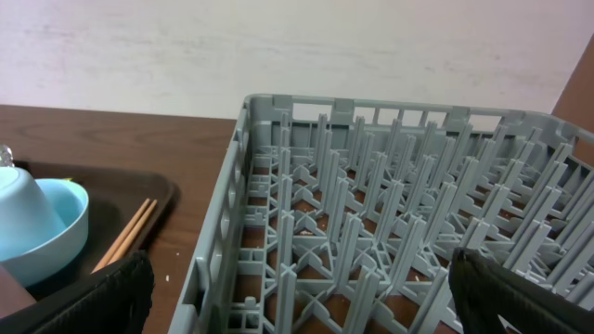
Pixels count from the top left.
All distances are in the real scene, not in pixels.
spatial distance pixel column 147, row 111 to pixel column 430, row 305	59 cm
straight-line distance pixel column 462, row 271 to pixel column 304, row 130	41 cm
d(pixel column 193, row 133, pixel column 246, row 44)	18 cm
